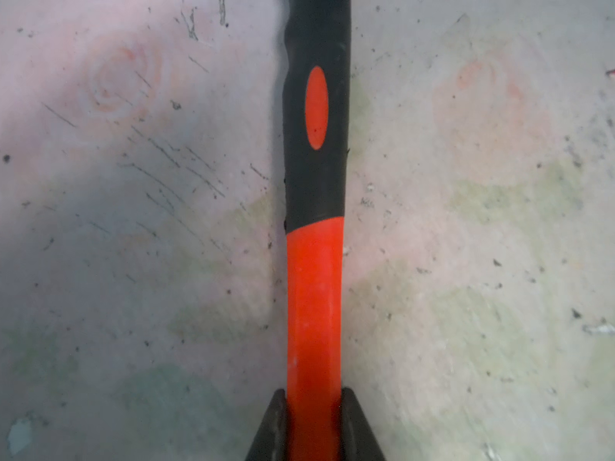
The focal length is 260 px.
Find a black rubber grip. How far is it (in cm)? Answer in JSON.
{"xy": [317, 29], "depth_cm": 8.7}
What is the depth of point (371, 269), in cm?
9.8
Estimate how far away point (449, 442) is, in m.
0.094
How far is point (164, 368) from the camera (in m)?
0.099
